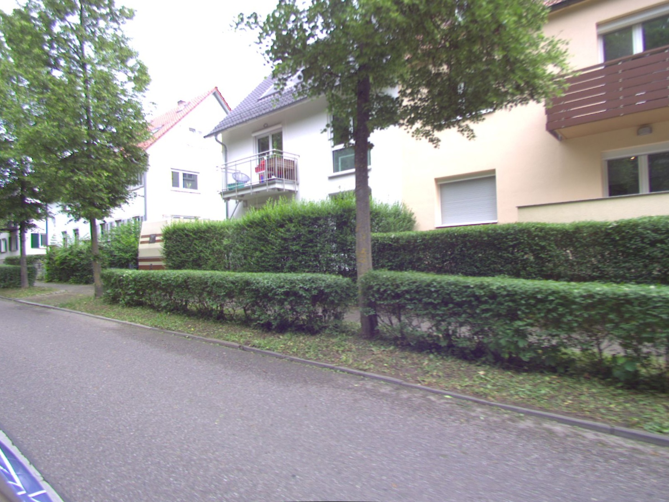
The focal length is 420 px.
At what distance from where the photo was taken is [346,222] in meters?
10.5

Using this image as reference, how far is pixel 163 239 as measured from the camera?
16166 millimetres

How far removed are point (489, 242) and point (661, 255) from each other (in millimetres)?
2625

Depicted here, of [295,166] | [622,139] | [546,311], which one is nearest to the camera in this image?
[546,311]

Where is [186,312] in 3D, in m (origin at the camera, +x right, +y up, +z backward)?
(-3.28, -1.33, -9.25)

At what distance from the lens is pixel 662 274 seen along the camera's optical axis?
253 inches

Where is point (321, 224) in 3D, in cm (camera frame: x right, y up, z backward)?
(-34, 68, -1088)

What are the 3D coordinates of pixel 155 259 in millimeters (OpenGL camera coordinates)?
(-7618, -367, -17712)

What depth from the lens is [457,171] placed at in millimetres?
11602

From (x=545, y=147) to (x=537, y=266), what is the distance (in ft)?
13.4

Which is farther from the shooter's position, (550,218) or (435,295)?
(550,218)

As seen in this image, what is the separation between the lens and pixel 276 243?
11936 mm

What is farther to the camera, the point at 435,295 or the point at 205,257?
the point at 205,257

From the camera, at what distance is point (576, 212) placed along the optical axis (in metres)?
8.03

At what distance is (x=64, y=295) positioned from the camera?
16485 mm

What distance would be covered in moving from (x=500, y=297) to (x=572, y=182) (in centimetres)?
664

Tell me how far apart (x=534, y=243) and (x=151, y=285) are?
27.2 ft

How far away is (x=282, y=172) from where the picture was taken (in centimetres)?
1581

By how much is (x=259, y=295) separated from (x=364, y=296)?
2053 mm

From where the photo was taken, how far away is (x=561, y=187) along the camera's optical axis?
995 cm

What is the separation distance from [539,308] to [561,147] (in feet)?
23.4

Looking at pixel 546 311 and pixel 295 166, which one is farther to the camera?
pixel 295 166

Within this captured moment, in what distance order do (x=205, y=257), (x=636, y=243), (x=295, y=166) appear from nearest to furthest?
1. (x=636, y=243)
2. (x=205, y=257)
3. (x=295, y=166)
